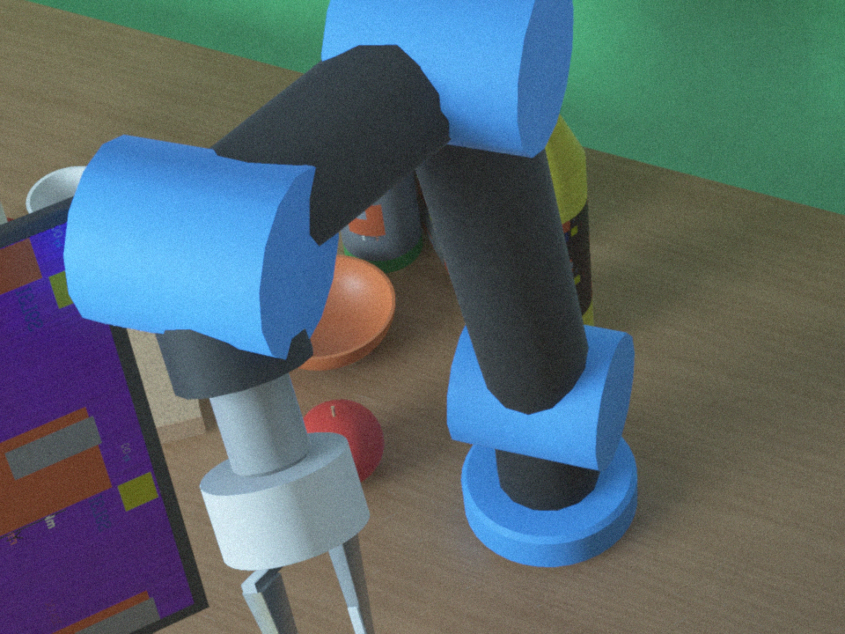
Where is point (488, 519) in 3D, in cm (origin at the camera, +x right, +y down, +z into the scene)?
(4.8, 14.8, 139.3)

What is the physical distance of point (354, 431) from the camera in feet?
4.703

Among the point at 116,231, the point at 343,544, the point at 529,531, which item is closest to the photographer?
the point at 116,231

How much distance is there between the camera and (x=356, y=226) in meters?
1.604

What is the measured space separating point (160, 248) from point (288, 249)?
6.3 cm

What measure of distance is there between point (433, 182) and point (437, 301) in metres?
0.530

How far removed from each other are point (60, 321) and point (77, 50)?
0.931 meters

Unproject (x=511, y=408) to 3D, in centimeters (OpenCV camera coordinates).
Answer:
(6.2, 6.3, 130.8)

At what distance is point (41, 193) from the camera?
1595mm

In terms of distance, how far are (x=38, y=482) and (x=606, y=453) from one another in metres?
0.427

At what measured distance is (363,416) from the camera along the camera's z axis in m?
1.446

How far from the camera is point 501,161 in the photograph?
3.470 feet

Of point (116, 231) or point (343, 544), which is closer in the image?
point (116, 231)

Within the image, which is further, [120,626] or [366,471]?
[366,471]

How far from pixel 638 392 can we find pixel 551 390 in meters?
0.246

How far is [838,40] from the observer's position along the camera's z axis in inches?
67.90

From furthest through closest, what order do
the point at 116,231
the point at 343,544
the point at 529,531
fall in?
the point at 529,531 > the point at 343,544 > the point at 116,231

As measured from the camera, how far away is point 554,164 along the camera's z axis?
4.613 feet

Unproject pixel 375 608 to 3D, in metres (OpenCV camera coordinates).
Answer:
(-0.034, 0.214, 1.388)

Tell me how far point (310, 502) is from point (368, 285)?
2.060ft

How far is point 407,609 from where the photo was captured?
4.542ft

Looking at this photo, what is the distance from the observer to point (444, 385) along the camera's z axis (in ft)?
5.046

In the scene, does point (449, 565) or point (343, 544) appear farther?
point (449, 565)
